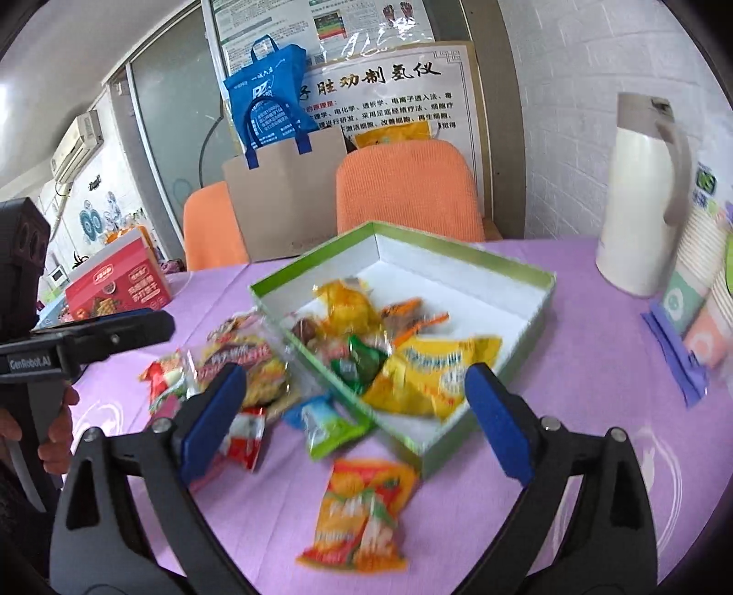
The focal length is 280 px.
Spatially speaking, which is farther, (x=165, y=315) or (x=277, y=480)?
(x=277, y=480)

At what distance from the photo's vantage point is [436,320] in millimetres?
268

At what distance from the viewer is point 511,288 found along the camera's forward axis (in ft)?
0.889

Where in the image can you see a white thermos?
[642,202]

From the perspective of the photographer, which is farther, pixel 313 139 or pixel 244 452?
pixel 313 139

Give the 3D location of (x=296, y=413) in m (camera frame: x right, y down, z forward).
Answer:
(-0.051, 0.111, 0.227)

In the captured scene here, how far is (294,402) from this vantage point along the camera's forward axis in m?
0.248

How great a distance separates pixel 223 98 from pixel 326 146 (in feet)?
2.048

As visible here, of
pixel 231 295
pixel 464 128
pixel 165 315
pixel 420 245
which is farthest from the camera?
pixel 464 128

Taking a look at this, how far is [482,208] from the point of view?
3.214 feet

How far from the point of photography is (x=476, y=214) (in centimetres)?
63.5

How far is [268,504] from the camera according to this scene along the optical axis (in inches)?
6.70

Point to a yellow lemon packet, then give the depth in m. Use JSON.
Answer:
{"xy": [431, 371], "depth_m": 0.198}

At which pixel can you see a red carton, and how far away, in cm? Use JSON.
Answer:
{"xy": [115, 284], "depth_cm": 41.5}

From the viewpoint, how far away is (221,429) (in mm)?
82

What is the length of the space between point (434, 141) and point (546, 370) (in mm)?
606

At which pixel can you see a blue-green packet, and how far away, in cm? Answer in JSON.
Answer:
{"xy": [325, 426], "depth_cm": 20.6}

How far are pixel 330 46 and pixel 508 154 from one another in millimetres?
741

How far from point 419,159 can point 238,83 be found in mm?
723

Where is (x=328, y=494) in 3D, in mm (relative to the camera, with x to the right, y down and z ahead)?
(-19, 153, 166)

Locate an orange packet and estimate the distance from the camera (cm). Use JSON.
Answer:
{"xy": [362, 517], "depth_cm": 13.2}

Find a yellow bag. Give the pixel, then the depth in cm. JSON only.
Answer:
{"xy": [348, 307], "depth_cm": 28.9}

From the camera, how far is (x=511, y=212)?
947 millimetres
